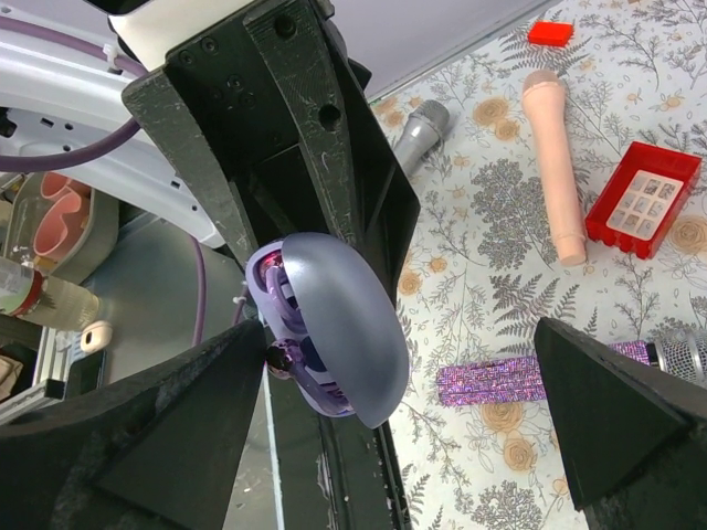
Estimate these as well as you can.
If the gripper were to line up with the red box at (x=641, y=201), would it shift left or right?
right
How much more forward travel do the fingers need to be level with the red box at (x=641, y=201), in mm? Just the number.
270
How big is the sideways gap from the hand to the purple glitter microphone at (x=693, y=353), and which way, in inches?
right 8.5
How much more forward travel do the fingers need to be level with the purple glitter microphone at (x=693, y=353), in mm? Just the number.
96
